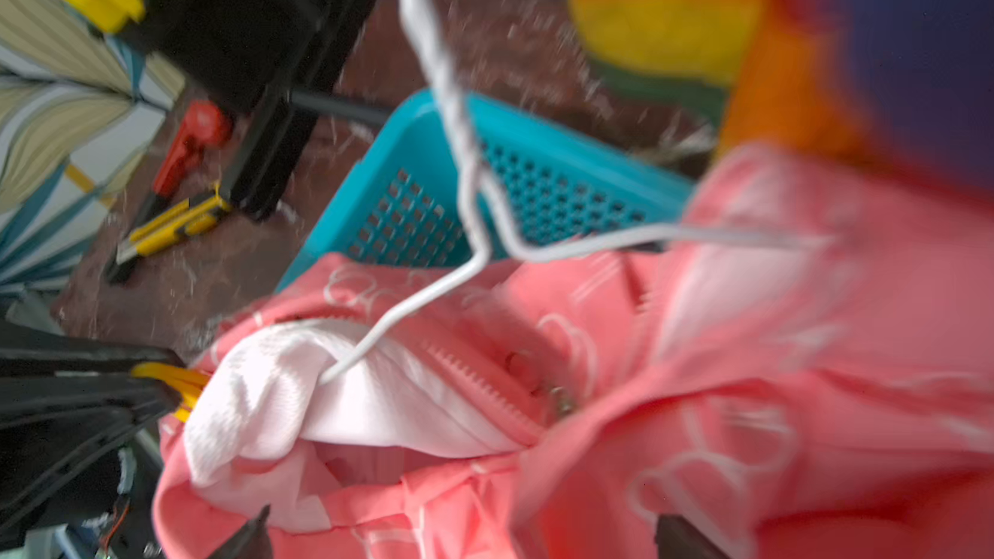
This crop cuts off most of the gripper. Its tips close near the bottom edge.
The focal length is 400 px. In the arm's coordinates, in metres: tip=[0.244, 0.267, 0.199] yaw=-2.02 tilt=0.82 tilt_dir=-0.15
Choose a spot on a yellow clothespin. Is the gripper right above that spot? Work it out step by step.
Yellow clothespin: pixel (175, 384)
Going straight down, the gripper lands at: (512, 503)
Gap right in the image ≈ -0.110 m
Gap up in the image ≈ 0.038 m
Image right, in the arm's axes = (cos(yaw), sin(yaw)) = (cos(-2.02), sin(-2.02)) = (-0.434, -0.901)
Image up, in the arm's axes = (-sin(yaw), cos(yaw)) = (0.901, -0.434)
Move = gap right × image right + gap up × image up = -0.110 × (-0.434, -0.901) + 0.038 × (0.901, -0.434) = (0.082, 0.083) m
Goal = tip + move = (0.244, 0.267) + (0.082, 0.083) = (0.326, 0.350) m
Length of the move = √(0.082² + 0.083²) = 0.117 m
Lined up (within 0.02 m)? 0.117 ≥ 0.02, so no
